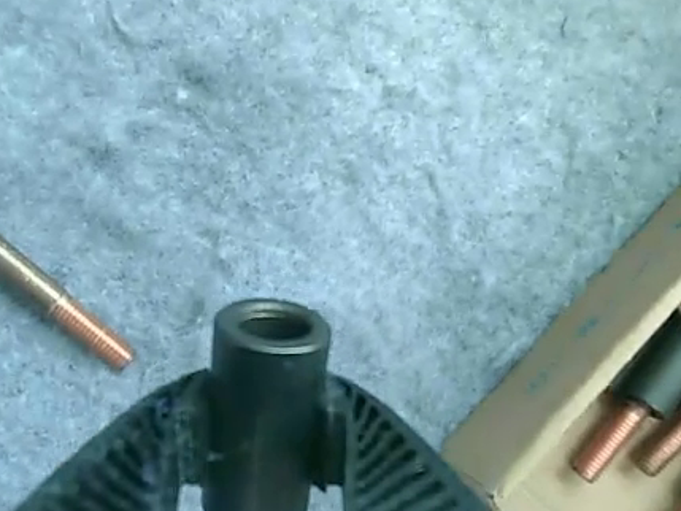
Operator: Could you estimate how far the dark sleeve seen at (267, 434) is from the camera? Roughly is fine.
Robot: 0.11 m.
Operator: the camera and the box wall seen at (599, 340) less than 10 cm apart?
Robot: No
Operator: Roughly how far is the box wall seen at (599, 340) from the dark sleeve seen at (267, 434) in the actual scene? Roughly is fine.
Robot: Looks like 0.13 m.
